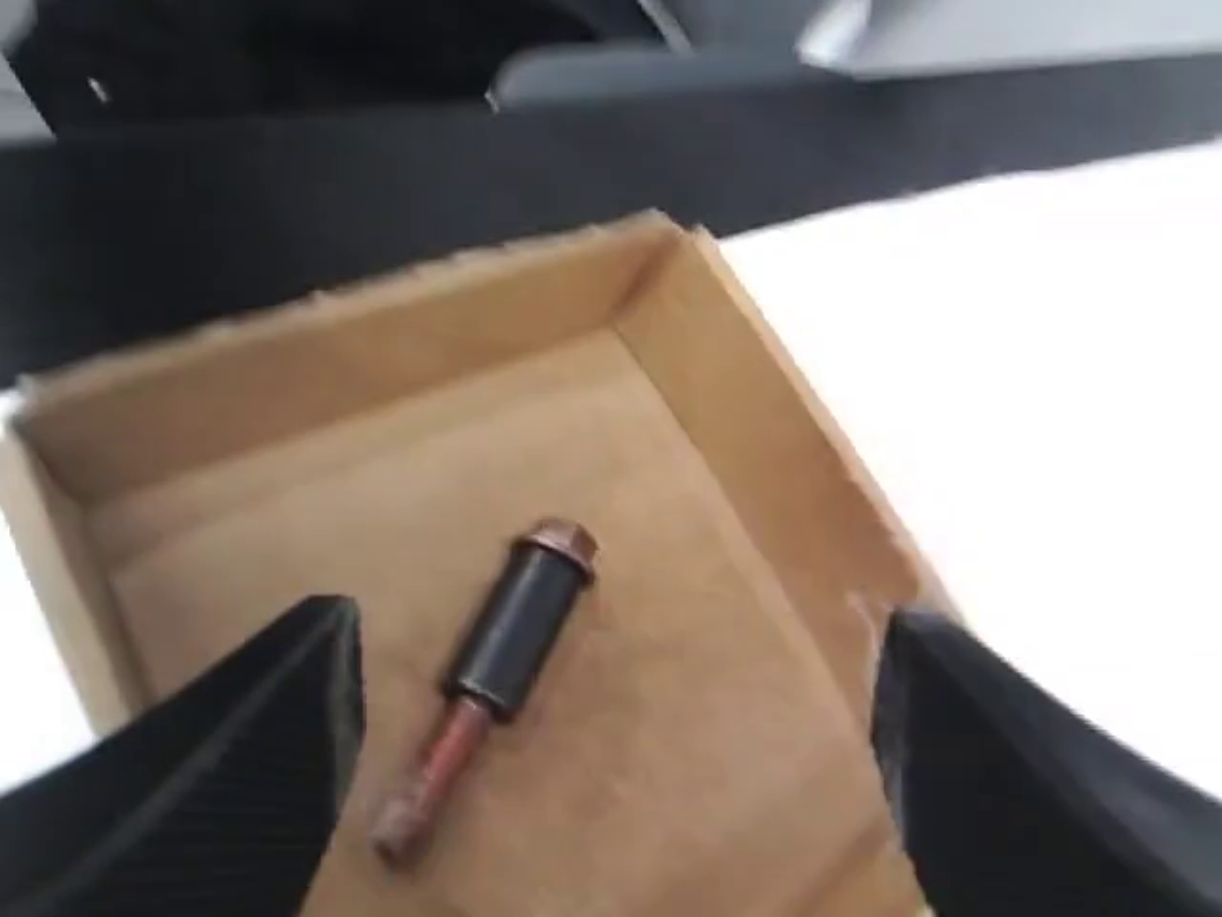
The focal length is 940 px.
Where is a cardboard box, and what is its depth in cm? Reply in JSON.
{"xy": [358, 440], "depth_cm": 21.9}
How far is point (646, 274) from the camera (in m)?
0.240
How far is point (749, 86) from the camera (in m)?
0.339
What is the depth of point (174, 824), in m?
0.072
